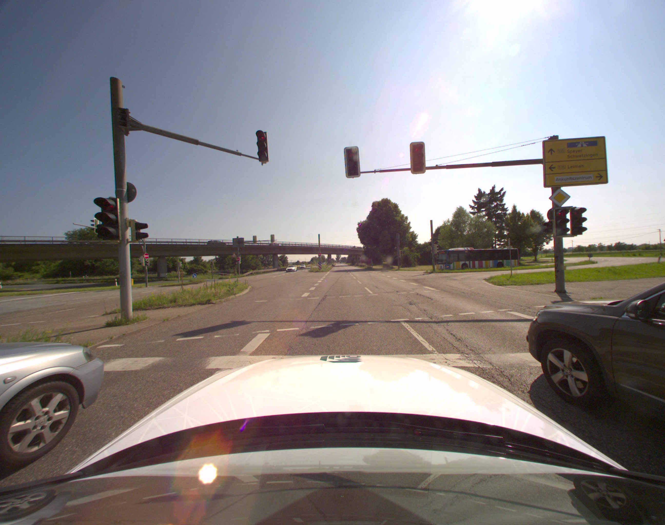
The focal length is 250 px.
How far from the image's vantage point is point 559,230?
10402 millimetres

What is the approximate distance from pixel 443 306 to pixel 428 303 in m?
0.66

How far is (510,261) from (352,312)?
118ft

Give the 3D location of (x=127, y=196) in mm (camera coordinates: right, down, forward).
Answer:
(-6013, -1818, 7125)

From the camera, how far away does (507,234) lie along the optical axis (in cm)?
5268

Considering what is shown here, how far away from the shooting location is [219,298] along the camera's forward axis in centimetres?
1070

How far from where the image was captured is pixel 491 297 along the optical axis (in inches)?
381

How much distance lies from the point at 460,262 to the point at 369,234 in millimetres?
22176

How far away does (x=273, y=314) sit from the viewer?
7526 millimetres

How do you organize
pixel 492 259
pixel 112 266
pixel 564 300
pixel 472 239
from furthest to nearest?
pixel 112 266 → pixel 472 239 → pixel 492 259 → pixel 564 300

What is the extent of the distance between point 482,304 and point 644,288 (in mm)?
6838

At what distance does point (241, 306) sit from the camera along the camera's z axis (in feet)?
29.9

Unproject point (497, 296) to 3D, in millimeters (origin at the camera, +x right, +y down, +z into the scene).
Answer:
(6470, 1408, 10040)

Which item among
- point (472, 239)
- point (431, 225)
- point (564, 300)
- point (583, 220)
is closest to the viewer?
point (564, 300)

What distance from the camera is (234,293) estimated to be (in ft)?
39.7

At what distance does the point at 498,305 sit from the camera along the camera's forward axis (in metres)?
8.10

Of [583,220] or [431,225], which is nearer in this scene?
[583,220]

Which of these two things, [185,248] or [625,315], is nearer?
[625,315]

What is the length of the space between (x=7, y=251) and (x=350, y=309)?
178 ft

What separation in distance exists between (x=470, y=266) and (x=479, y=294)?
25.3m

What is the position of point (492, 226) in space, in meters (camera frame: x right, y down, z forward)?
(28.48, -6.16, 45.59)

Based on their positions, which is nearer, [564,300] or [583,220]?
[564,300]

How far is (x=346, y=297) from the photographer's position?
35.1 feet
